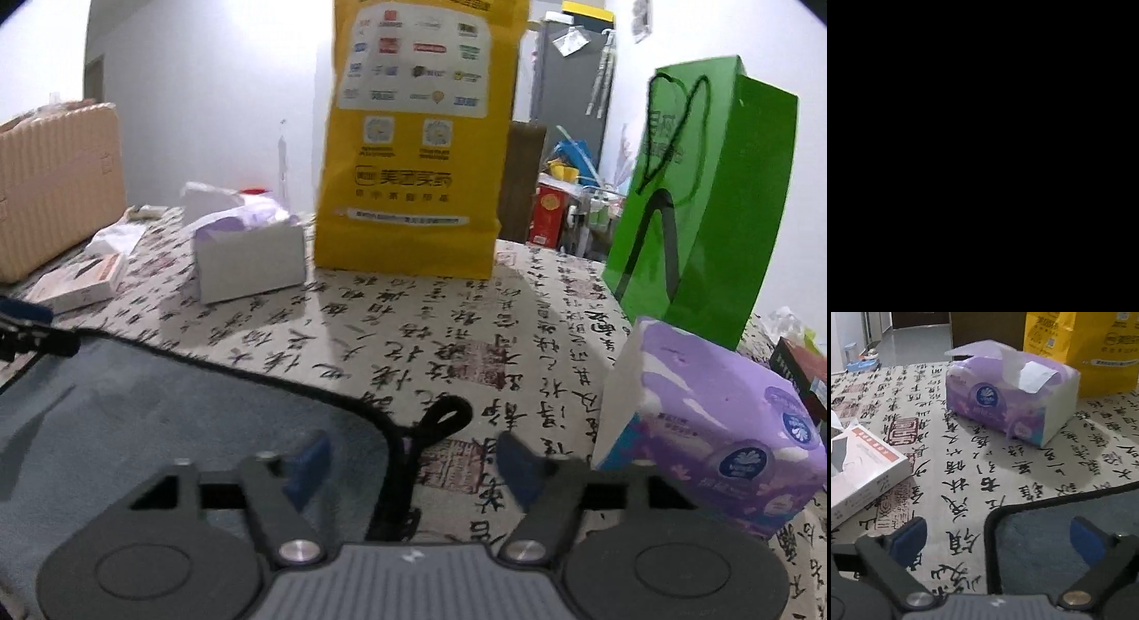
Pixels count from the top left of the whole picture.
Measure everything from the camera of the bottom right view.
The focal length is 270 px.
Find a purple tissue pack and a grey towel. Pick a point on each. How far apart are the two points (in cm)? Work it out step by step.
Purple tissue pack: at (1011, 398), depth ≈ 25.4 cm
Grey towel: at (1126, 517), depth ≈ 18.9 cm
Difference across the image ≈ 13.5 cm
Depth difference = 25.4 − 18.9 = 6.5 cm
Straight-line distance = √(difference across the image² + depth difference²) = √(13.5² + 6.5²) = 15.0 cm
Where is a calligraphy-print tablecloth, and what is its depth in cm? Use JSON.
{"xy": [987, 445], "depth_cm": 27.6}
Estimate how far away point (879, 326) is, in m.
3.237
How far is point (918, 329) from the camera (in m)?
3.746
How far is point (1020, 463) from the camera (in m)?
0.255
